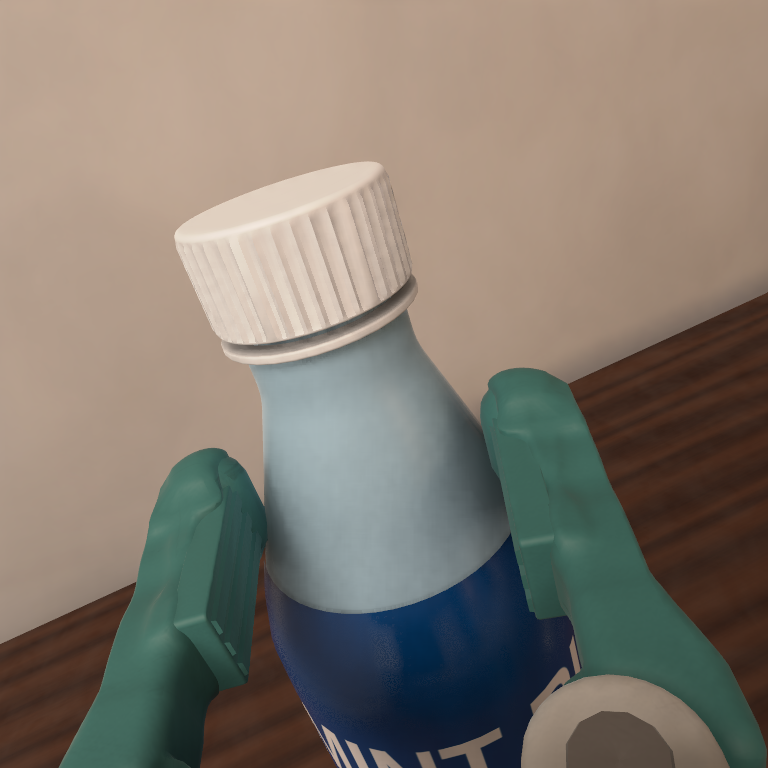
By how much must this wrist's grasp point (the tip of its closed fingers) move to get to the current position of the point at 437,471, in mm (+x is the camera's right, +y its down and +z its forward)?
(12, 0, -14)

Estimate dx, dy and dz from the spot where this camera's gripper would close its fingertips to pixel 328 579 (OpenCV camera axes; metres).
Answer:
(-0.007, 0.019, -0.012)

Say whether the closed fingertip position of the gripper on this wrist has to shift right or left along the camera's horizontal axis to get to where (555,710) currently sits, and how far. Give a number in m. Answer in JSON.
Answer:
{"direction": "right", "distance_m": 0.020}

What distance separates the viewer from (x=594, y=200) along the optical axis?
39.10 inches

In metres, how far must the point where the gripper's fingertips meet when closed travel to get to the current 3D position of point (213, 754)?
0.630

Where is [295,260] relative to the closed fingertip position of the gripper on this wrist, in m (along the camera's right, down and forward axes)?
(-0.010, -0.032, -0.032)

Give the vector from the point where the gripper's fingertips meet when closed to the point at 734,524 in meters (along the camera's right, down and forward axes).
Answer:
(0.378, 0.135, 0.552)

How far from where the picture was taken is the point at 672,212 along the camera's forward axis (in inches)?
41.31

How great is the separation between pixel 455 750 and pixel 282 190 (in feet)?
0.344

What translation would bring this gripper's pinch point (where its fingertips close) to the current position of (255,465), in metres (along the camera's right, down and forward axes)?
(-0.198, 0.112, 0.862)

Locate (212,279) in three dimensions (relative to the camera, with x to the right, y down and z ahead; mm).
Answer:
(-26, -16, 95)

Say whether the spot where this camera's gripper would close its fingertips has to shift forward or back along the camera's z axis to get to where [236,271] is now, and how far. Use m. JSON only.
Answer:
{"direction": "back", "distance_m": 0.031}

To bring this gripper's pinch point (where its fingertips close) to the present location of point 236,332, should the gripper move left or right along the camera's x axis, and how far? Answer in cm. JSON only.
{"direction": "left", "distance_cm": 2.0}

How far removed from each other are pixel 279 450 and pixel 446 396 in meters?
0.031

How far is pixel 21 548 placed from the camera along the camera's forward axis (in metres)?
0.914

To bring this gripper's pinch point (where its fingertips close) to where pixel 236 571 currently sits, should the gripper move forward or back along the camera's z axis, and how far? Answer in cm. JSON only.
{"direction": "back", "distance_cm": 1.8}

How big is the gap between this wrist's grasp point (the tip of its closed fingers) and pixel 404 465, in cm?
1.8

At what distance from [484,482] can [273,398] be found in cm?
4.1

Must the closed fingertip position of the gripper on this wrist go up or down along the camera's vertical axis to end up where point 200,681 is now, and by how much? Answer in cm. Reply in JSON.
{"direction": "down", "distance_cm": 2.8}

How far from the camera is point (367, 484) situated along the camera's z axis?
10.5 centimetres
